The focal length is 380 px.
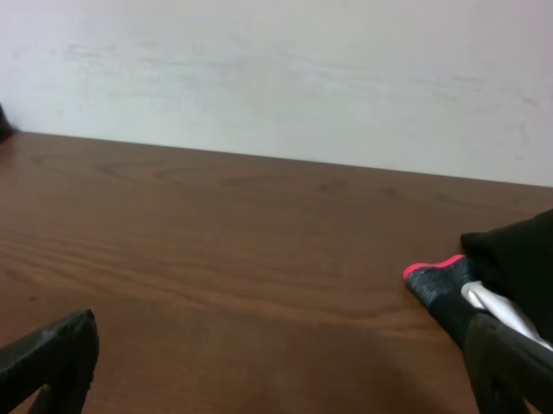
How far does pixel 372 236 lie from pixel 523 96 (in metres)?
0.310

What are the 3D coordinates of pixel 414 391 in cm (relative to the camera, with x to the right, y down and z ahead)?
(10.0, 13.4, 26.9)

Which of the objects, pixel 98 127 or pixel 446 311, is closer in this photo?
pixel 446 311

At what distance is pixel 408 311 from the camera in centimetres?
33.7

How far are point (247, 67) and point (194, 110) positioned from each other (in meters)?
0.113

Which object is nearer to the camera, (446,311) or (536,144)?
(446,311)

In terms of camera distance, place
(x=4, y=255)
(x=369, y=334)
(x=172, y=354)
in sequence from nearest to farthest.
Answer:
(x=172, y=354)
(x=369, y=334)
(x=4, y=255)

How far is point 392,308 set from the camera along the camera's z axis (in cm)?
33.9

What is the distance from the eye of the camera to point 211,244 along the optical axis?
16.08 inches

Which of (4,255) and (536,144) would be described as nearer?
(4,255)

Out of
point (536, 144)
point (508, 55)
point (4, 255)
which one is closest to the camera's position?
point (4, 255)

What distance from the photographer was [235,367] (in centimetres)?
28.0

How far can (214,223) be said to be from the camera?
0.444 m

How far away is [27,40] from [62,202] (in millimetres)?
316

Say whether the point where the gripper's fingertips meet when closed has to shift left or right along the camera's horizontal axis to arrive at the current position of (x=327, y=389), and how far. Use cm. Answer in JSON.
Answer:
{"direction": "right", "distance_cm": 3.6}

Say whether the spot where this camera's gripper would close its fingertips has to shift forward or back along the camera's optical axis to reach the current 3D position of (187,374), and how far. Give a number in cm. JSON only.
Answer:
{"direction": "forward", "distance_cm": 17.8}

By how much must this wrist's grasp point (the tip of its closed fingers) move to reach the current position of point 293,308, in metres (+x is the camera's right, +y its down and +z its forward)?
(0.014, 0.056, 0.239)

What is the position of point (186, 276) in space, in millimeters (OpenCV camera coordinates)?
(-87, 67, 363)

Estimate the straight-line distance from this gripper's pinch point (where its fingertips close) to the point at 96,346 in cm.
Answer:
4.8

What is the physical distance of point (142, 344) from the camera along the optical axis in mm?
294

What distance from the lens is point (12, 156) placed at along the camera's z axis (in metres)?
0.573

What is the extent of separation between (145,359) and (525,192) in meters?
0.560

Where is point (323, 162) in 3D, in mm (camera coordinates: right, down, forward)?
(76, -72, 607)

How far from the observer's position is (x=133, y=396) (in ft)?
0.842

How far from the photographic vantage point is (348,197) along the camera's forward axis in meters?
0.513

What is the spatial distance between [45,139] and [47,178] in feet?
0.537

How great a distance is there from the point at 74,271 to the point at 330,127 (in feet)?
1.308
